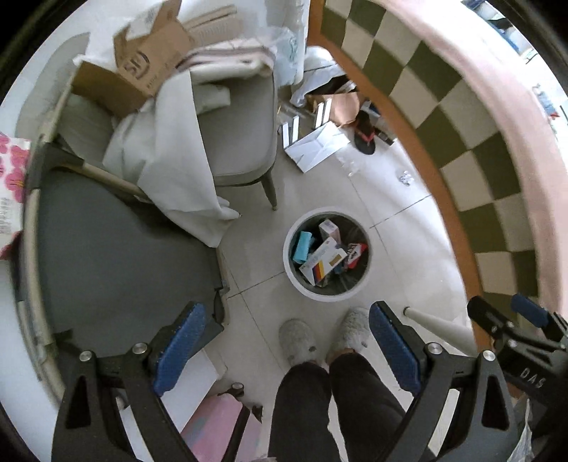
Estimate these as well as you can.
In camera coordinates, the spot at pixel column 201, row 96 has a depth of 0.362 metres.
The scene depth at the spot at pixel column 274, row 294 is 0.801 metres.
When the spot at pixel column 106, row 263 and the spot at pixel column 297, row 171 are compared by camera distance, the farther is the spot at pixel column 297, row 171.
The camera is separated from the spot at pixel column 283, row 111 by 0.862 metres.
